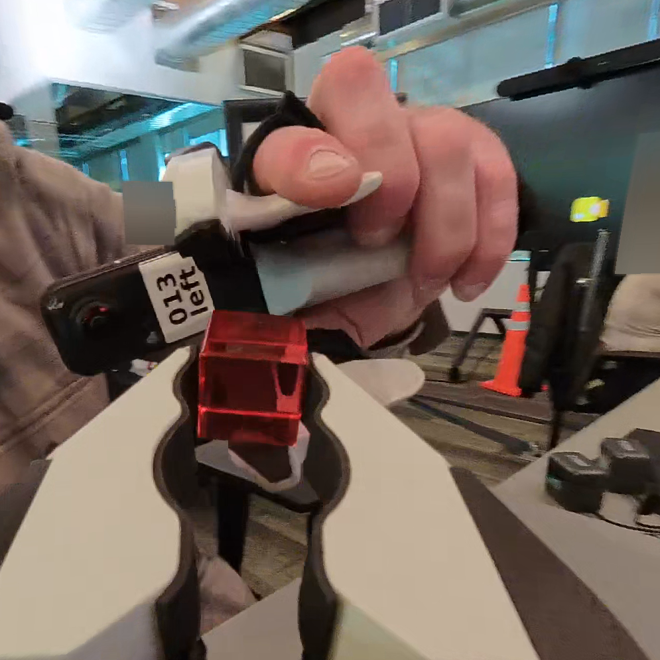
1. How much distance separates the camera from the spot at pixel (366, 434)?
10.1 centimeters.
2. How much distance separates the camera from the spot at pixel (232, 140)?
72.3 centimeters.
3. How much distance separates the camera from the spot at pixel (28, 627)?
5.7 centimeters.
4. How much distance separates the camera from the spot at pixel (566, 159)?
364.8 centimeters.
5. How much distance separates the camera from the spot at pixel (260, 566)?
169.4 centimeters.
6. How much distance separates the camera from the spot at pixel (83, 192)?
39.8 centimeters.
